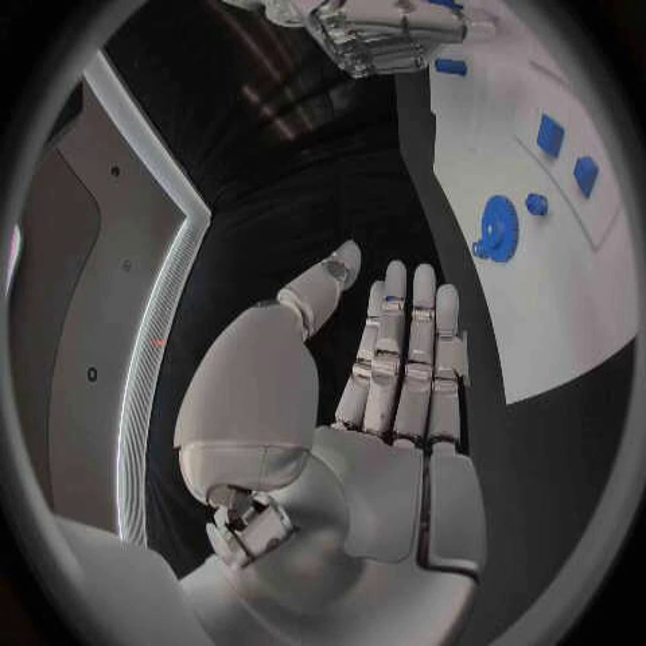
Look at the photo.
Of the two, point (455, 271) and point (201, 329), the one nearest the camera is point (455, 271).
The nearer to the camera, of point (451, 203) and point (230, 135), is point (451, 203).
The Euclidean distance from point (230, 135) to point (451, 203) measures one hundred forty-four centimetres.
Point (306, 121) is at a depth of eighty-eight centimetres.
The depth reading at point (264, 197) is one hundred nineteen centimetres.
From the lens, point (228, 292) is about one hundred three centimetres away.
